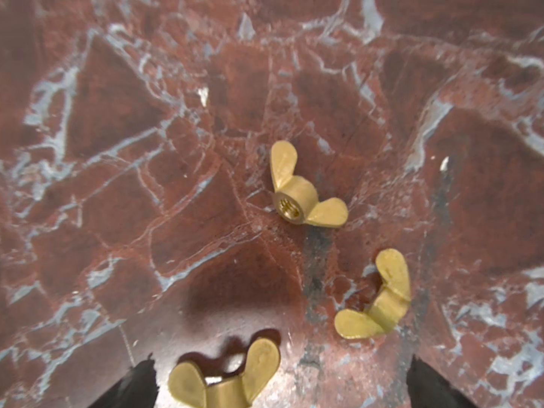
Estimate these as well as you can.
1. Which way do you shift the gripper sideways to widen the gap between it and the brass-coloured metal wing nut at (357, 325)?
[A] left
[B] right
[A] left
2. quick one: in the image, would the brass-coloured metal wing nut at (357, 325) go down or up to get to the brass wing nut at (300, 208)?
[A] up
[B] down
[A] up
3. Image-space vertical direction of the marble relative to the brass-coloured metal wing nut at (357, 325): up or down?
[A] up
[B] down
[A] up
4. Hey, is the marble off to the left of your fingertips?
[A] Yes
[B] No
[A] Yes
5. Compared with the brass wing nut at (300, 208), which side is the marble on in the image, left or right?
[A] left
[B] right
[A] left
